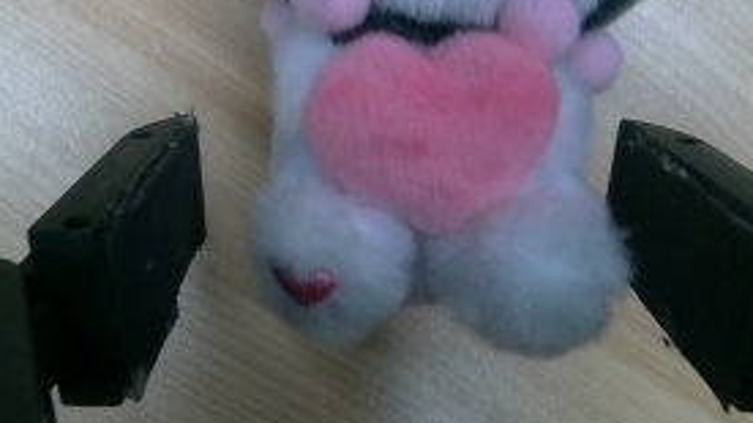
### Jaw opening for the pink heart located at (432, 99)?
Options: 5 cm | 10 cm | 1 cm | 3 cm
3 cm

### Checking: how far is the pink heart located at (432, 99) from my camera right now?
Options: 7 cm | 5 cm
7 cm

